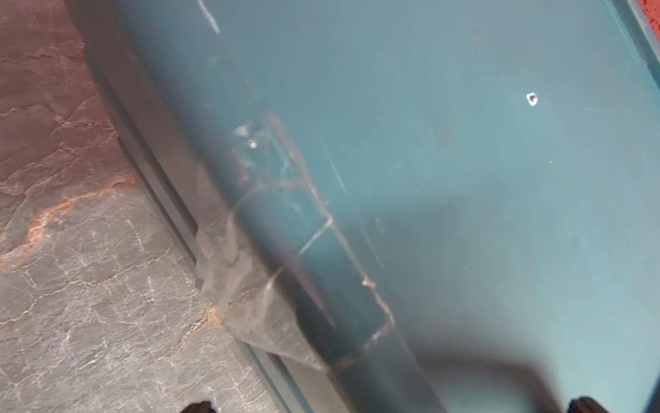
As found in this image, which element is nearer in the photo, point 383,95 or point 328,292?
point 328,292

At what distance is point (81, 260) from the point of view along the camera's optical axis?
0.261 metres

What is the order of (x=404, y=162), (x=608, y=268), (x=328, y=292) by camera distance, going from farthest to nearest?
(x=608, y=268) → (x=404, y=162) → (x=328, y=292)

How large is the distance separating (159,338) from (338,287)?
0.233 m

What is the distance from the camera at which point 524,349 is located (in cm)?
9.2

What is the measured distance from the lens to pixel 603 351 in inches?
4.03

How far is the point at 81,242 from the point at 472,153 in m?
0.255

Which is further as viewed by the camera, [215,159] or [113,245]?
[113,245]

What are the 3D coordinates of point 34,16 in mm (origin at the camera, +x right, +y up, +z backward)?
(-193, 119, -286)

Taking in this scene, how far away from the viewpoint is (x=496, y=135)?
0.107 m

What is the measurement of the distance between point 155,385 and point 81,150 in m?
0.151

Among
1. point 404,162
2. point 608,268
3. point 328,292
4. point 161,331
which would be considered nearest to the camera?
point 328,292

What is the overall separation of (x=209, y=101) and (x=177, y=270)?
22.8cm

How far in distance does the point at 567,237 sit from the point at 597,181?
0.099ft

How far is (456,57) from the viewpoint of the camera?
107 mm

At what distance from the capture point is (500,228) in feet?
0.325

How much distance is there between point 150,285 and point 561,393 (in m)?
0.250

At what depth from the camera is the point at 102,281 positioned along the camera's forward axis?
0.262m

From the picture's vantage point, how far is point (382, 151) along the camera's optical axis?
8.9 cm

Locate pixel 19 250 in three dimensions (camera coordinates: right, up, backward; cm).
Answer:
(-18.0, -2.4, -25.4)

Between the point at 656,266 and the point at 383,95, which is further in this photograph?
the point at 656,266

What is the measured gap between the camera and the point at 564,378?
3.73 inches

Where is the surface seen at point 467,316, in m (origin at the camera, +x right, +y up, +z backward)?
(0.035, -0.026, -0.089)
